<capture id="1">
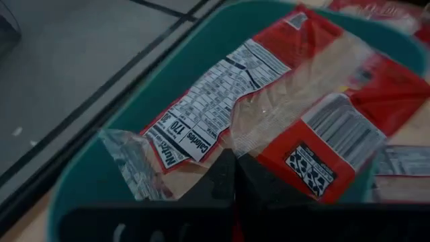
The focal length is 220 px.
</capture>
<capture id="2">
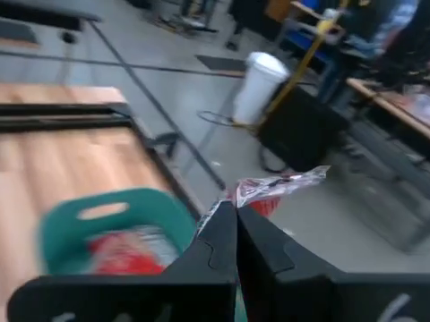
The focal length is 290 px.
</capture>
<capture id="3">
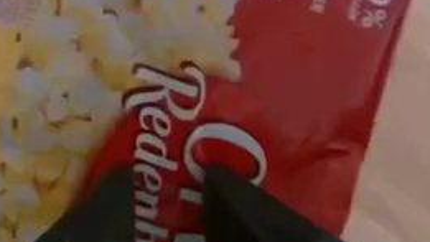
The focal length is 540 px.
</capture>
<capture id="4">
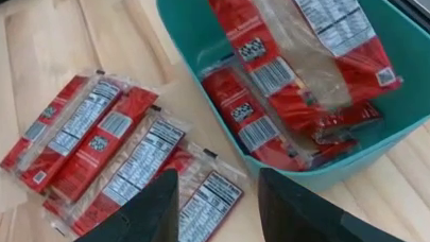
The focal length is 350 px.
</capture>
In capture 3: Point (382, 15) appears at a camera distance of 113 millimetres.
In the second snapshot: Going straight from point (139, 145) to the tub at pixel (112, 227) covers 291 millimetres.
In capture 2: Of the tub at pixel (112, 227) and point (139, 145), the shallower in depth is the tub at pixel (112, 227).
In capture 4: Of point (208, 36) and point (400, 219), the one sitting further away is point (208, 36).
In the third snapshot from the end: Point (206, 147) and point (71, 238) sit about 1914 millimetres from each other.
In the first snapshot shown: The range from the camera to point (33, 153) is 1281 millimetres.
